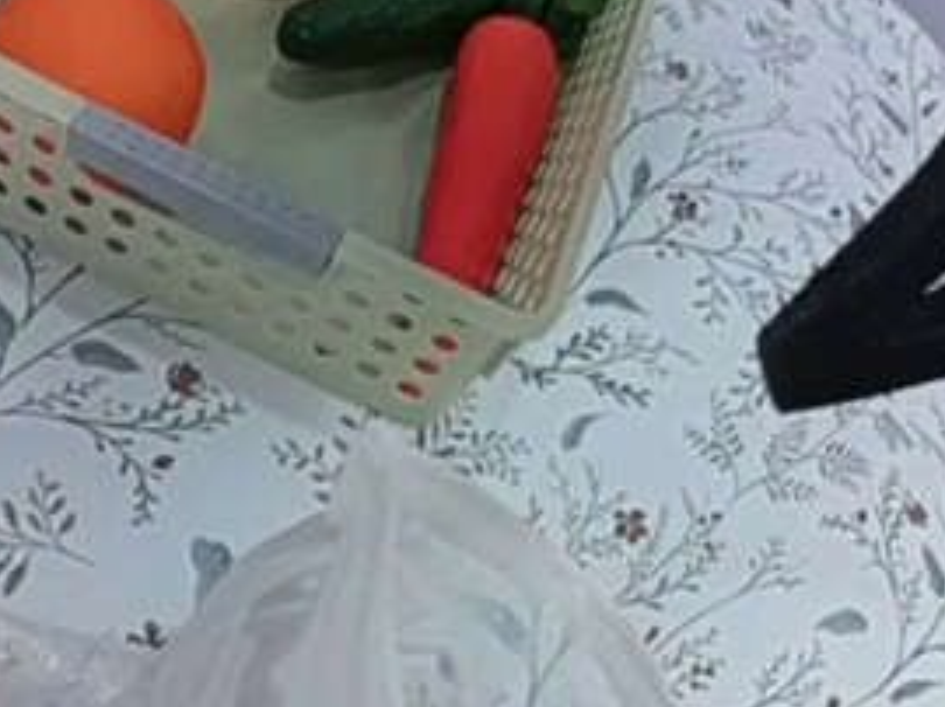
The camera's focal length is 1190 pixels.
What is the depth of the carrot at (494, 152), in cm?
43.0
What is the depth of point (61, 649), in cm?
30.3
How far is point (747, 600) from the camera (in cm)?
42.3
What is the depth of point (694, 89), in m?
0.559
